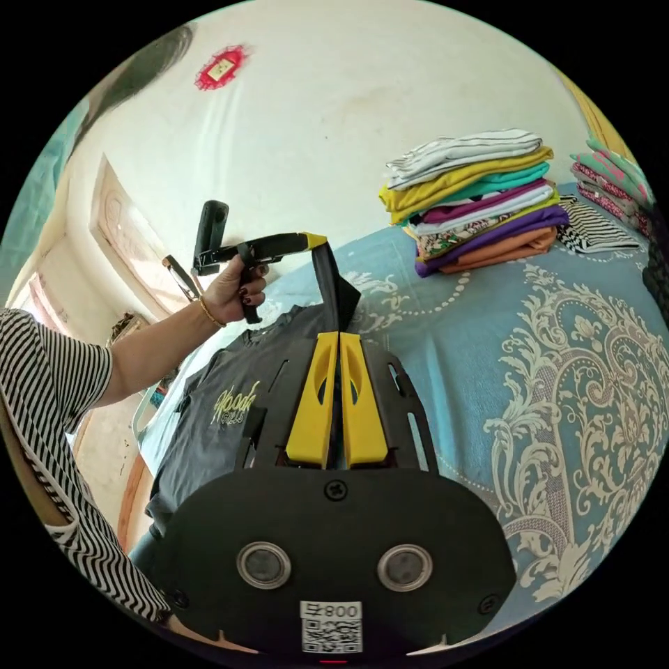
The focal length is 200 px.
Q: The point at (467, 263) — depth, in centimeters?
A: 26.0 centimeters
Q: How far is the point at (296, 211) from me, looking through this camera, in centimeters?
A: 62.9 centimeters
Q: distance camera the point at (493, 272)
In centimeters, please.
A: 23.7 centimeters
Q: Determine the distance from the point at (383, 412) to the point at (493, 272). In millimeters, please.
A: 318 millimeters
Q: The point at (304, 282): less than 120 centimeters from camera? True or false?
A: True
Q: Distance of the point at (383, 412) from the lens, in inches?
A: 2.8 inches
